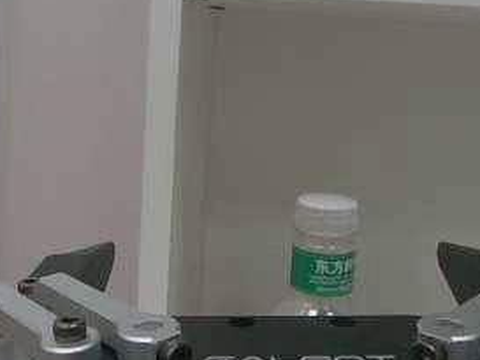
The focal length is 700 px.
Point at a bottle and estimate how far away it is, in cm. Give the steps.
Location: (327, 218)
Edge pixels: (293, 253), (355, 260)
Apparent span = sqrt((355 - 293)^2 + (260 - 253)^2) = 62 px
Actual span ≈ 4.0 cm
Distance from the camera = focal length * actual span / apparent span = 700 * 4.0 / 62 = 45.2 cm
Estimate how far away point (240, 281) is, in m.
0.655
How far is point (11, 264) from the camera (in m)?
0.674
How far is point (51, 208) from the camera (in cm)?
66.7
